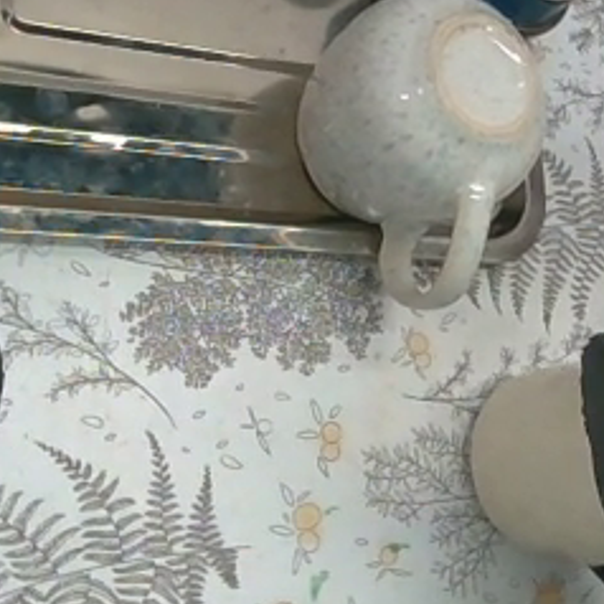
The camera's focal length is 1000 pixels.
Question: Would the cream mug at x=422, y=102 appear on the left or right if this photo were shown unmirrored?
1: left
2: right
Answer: 2

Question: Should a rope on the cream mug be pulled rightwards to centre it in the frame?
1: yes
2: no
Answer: 2

